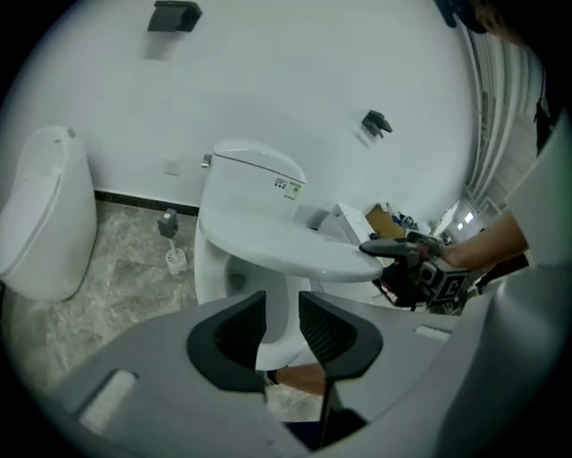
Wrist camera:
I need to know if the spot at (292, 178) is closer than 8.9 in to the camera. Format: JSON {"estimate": false}
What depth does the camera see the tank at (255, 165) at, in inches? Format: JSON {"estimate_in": 17.2}
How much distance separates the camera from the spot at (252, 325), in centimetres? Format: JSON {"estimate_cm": 8.3}
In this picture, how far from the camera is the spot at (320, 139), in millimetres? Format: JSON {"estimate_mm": 701}
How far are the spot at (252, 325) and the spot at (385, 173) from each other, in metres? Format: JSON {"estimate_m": 1.417}
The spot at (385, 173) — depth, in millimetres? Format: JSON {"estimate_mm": 1004}
